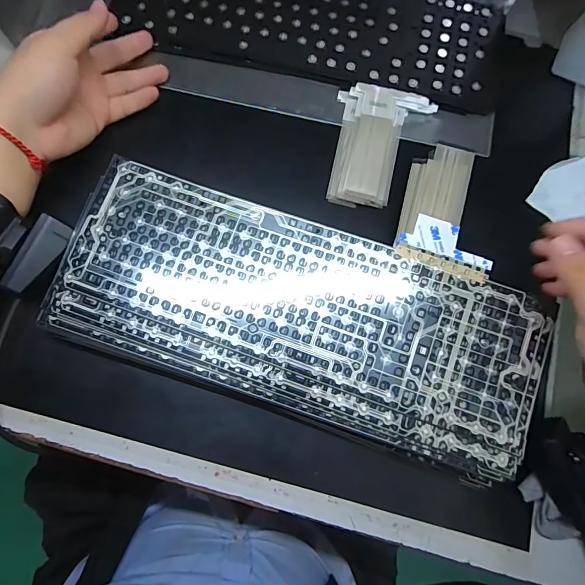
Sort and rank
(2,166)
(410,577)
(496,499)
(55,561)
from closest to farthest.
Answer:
(2,166) → (496,499) → (55,561) → (410,577)

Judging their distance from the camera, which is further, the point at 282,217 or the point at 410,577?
the point at 410,577

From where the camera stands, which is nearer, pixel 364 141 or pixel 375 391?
pixel 375 391

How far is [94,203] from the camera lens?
0.996 ft

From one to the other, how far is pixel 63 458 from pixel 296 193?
1.582ft

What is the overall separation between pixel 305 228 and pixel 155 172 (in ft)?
0.446

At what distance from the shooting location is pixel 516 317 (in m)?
0.302

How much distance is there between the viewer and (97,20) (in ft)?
0.977

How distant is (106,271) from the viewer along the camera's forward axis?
0.293 m

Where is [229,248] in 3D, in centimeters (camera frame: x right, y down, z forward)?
(-5.2, -3.6, 30.6)

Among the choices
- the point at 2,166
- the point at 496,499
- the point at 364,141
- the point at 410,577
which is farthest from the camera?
the point at 410,577

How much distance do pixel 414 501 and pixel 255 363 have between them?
16.8cm

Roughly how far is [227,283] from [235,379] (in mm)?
77

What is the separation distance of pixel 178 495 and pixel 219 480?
0.211m

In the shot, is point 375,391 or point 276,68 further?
point 276,68

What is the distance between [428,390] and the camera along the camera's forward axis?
28.9 centimetres

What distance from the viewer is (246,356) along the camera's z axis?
0.287 metres

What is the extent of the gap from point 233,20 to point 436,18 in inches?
8.08

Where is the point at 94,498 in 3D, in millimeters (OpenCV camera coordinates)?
(-268, 278, 474)

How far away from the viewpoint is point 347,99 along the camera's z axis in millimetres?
381

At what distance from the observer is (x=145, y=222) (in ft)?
1.002

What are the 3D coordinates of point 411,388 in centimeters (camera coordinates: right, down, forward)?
(8.9, 7.3, 28.8)

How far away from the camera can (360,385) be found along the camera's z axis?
287 millimetres
